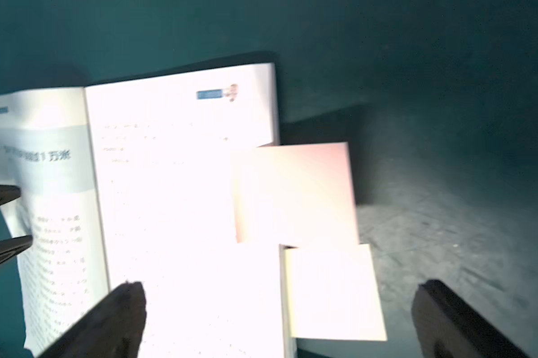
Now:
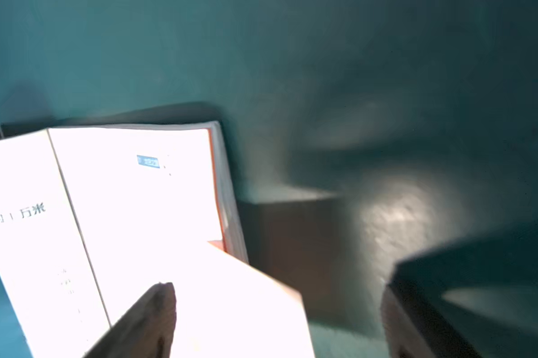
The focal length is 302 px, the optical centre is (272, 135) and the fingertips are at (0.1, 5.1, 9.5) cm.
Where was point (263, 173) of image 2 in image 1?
[305, 98]
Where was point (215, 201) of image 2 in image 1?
[265, 120]
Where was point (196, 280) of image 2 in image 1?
[244, 177]
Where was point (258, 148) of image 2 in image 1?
[303, 81]
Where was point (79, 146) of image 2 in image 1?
[119, 98]
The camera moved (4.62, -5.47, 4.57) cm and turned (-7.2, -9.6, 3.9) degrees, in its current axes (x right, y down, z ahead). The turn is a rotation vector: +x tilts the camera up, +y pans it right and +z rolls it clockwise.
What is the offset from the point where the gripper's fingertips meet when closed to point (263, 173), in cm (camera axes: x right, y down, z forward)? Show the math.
In image 1: (305, 98)
Lens distortion: small
With the camera's turn undone = (305, 98) rotated by (7.2, 9.6, -3.9) degrees = (355, 53)
Disparity in y = 53 - 173 = -120 px
Pixels from centre = 53 - 135 = -82 px
Depth = (focal length × move down - pixels from centre × move ahead) / disparity = (302 × (-5.47) - (-82) × 4.57) / (-120) = (-1651.94 - (-374.74)) / (-120) = -1277.2 / (-120) = 10.6 cm
Right of the camera = (x - centre x) × depth / focal length = (263 - 272) × 10.6 / 302 = -0.3 cm
Down from the camera = (y - centre y) × depth / focal length = (173 - 135) × 10.6 / 302 = 1.3 cm
Offset = (right, down, depth) - fingertips = (-0.3, 1.3, 10.6) - (0.1, 5.1, 9.5) = (-0.4, -3.8, 1.1) cm
If I closed now, would that point be between the fingertips? no
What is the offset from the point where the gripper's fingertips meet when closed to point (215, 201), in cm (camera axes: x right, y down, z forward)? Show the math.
In image 1: (265, 120)
Lens distortion: small
With the camera's turn undone = (265, 120) rotated by (7.2, 9.6, -3.9) degrees = (314, 80)
Disparity in y = 80 - 201 = -121 px
Pixels from centre = 80 - 135 = -55 px
Depth = (focal length × move down - pixels from centre × move ahead) / disparity = (302 × (-5.47) - (-55) × 4.57) / (-121) = (-1651.94 - (-251.35)) / (-121) = -1400.59 / (-121) = 11.6 cm
Right of the camera = (x - centre x) × depth / focal length = (215 - 272) × 11.6 / 302 = -2.2 cm
Down from the camera = (y - centre y) × depth / focal length = (201 - 135) × 11.6 / 302 = 2.5 cm
Offset = (right, down, depth) - fingertips = (-2.2, 2.5, 11.6) - (0.1, 5.1, 9.5) = (-2.3, -2.6, 2.1) cm
If I closed now, would that point be between the fingertips? no
